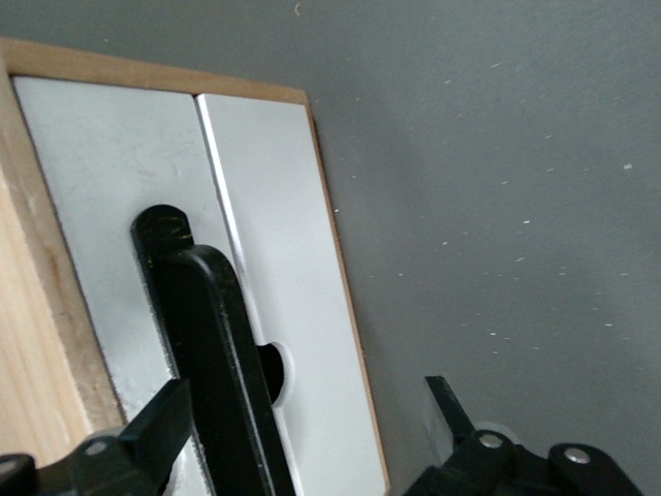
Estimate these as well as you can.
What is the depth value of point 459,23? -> Maybe 9.5 inches.
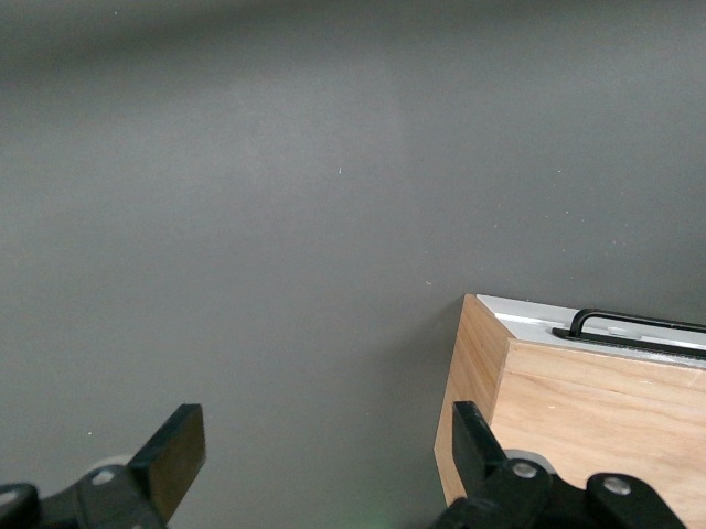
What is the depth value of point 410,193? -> Maybe 23.7 inches.
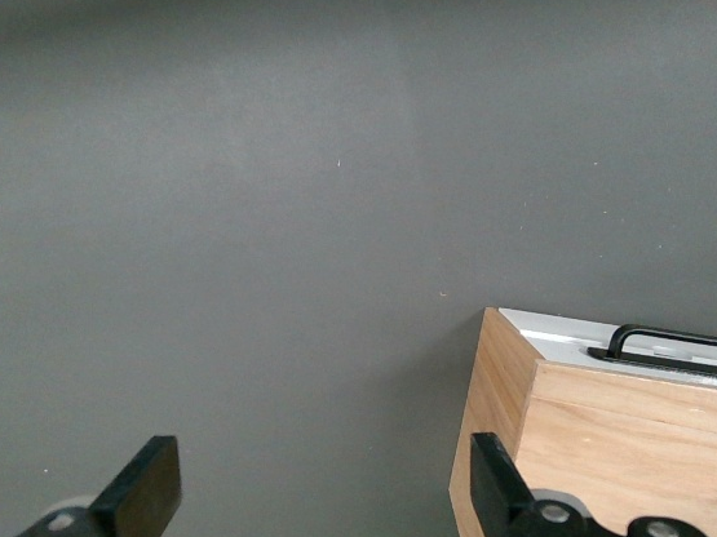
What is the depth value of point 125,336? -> Maybe 25.4 inches.
